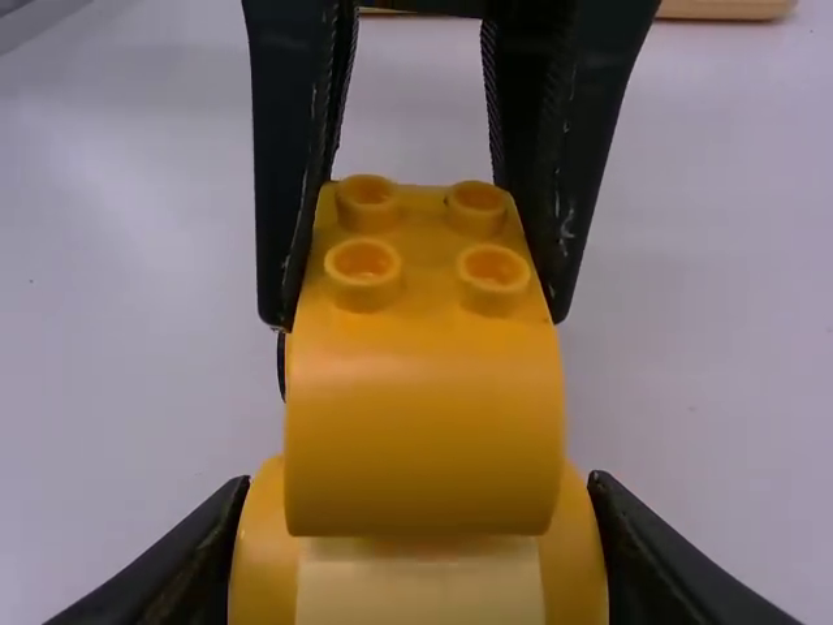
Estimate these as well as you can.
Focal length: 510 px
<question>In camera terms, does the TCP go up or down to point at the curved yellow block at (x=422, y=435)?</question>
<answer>Up.</answer>
